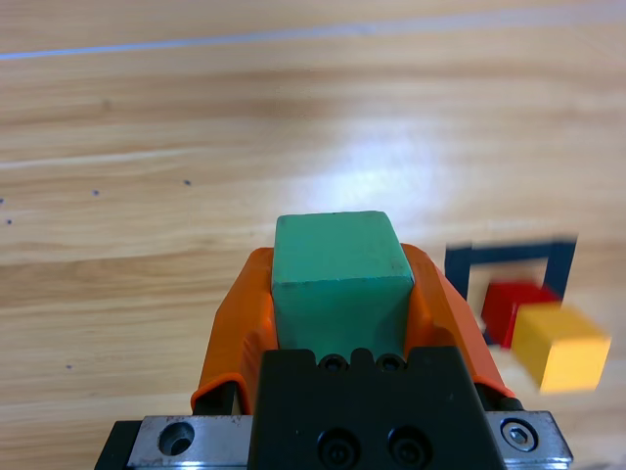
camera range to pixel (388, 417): 0.066 m
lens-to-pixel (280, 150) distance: 0.265 m
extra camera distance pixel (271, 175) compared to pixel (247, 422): 0.197 m
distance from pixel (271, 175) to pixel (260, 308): 0.180 m
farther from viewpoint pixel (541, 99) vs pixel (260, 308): pixel (541, 99)
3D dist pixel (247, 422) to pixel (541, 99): 0.277 m
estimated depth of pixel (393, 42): 0.240 m
